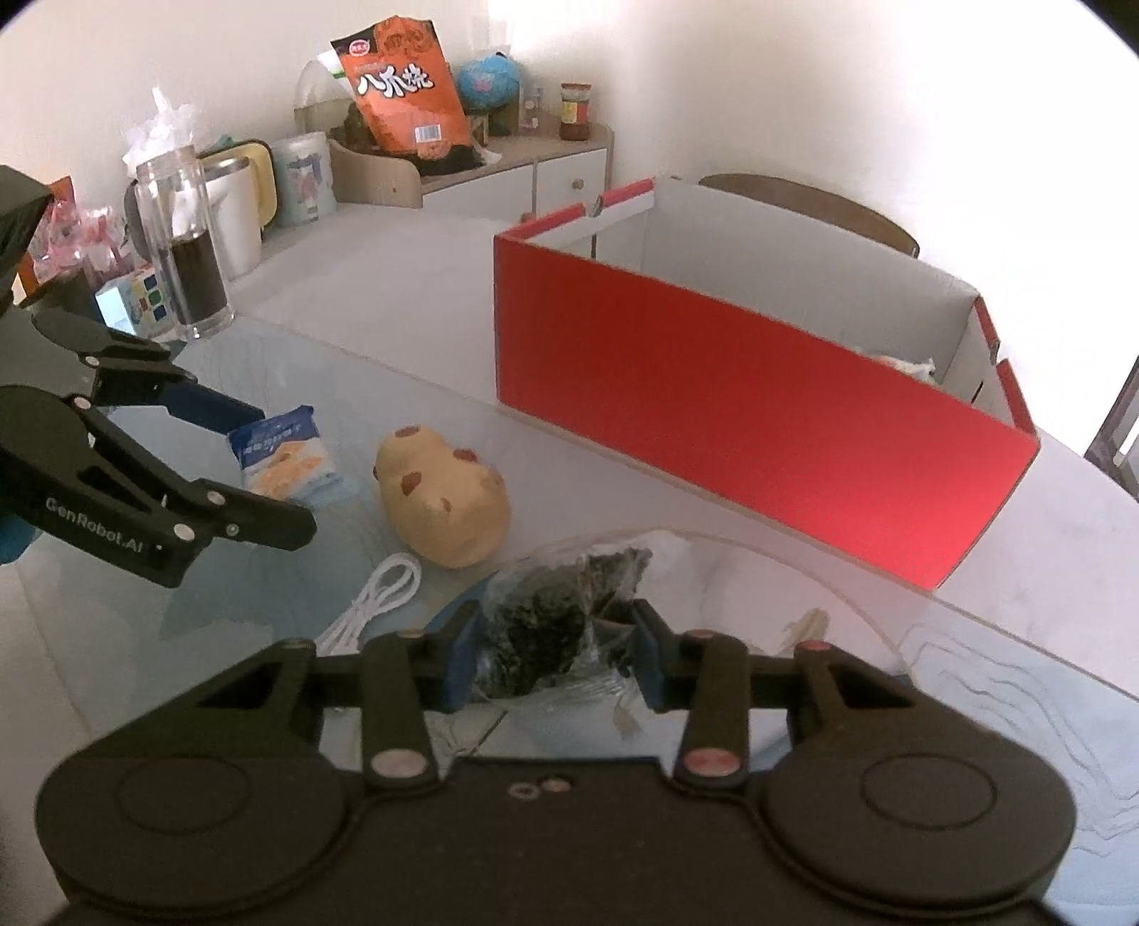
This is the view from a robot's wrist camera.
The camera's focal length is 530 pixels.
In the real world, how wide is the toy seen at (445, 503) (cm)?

4.8 centimetres

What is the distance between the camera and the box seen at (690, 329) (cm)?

21.8 centimetres

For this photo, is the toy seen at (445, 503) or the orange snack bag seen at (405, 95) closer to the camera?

The toy

